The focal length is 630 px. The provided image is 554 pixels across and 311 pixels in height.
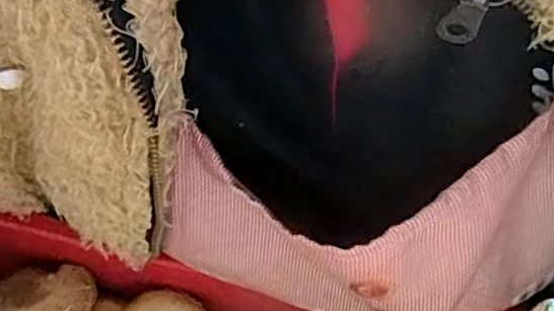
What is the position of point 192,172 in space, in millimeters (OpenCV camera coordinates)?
(-33, 7, 242)

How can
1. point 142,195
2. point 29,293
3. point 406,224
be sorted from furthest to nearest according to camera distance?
point 29,293
point 142,195
point 406,224

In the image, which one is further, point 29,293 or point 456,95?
point 29,293

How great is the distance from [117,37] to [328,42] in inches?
2.82

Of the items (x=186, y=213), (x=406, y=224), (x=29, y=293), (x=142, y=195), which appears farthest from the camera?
(x=29, y=293)

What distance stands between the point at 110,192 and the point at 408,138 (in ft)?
0.382

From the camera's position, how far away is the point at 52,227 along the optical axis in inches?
13.00

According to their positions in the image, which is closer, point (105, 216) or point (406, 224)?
point (406, 224)

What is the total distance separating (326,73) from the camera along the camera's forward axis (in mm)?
222

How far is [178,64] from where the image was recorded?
199 mm

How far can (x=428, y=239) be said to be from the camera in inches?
8.68

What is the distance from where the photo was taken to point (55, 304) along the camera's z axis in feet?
1.032

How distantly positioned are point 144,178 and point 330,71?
77 mm

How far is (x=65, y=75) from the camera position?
8.08 inches

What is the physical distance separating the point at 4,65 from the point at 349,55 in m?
0.126

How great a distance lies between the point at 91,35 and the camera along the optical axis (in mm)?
195

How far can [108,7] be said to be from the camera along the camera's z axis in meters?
0.179

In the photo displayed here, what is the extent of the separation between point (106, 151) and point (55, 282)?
4.94 inches

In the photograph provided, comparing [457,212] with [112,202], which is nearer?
[457,212]

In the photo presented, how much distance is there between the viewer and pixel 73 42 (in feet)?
0.645

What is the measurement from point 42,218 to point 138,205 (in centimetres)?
10.8

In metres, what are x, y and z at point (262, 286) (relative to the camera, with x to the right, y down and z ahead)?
(-0.007, 0.060, 0.287)

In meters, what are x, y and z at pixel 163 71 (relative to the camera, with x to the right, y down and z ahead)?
(-0.035, -0.026, 0.196)
